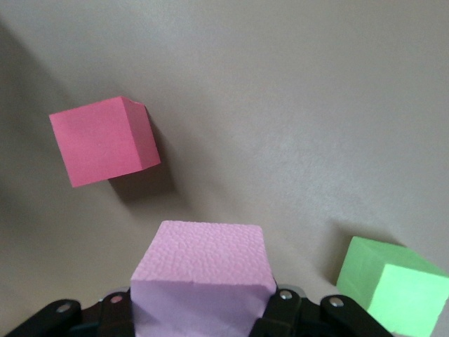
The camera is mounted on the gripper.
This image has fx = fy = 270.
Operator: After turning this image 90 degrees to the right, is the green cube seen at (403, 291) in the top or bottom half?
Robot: bottom
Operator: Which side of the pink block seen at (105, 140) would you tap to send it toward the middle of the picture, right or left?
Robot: left
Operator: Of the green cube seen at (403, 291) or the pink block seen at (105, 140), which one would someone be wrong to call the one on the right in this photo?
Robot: the pink block
